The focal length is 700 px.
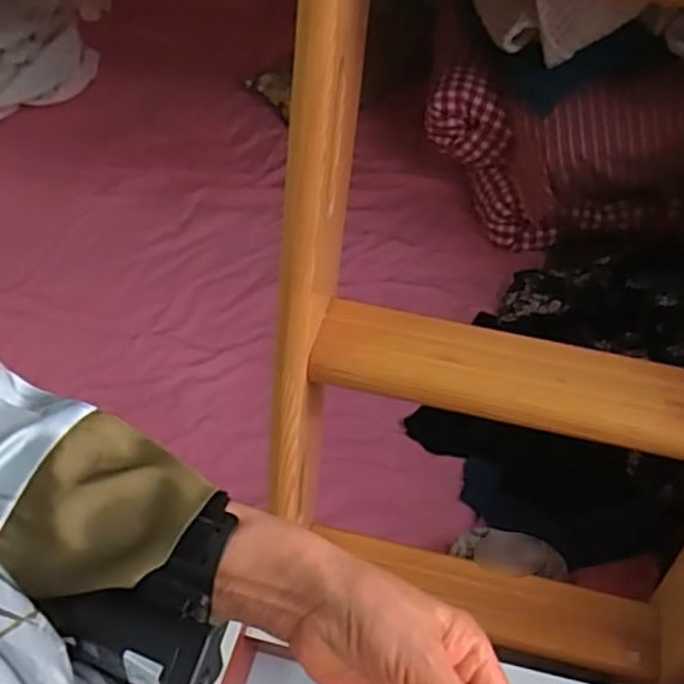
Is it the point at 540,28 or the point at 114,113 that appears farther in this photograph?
the point at 114,113

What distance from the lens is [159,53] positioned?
4.792 ft

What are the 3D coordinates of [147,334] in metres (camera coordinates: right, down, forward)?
(-0.310, -0.009, 1.144)

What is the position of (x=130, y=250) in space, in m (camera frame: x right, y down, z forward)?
(-0.359, -0.152, 1.236)

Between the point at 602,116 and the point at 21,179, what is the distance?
1028mm

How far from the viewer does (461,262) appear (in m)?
1.187

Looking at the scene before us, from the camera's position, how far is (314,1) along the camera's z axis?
41.9cm

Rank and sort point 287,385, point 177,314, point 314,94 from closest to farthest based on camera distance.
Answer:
point 314,94
point 287,385
point 177,314

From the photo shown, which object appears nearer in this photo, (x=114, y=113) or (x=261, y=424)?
(x=261, y=424)

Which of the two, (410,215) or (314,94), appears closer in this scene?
(314,94)

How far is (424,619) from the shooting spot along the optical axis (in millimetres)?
323

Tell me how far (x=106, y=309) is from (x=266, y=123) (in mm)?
459

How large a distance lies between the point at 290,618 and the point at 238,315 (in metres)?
0.826

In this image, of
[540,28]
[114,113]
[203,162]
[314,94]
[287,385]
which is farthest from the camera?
[114,113]

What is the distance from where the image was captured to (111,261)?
1.231 metres

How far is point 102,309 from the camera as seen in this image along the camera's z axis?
3.910ft

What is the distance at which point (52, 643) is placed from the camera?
0.284 m

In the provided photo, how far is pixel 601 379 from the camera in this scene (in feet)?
1.670

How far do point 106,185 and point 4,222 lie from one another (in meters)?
0.197

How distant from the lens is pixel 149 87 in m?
1.480

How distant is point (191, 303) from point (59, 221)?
13.41 inches

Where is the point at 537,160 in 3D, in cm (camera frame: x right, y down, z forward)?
(30.6, -27.9, 111.8)

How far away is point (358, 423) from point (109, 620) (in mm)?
717
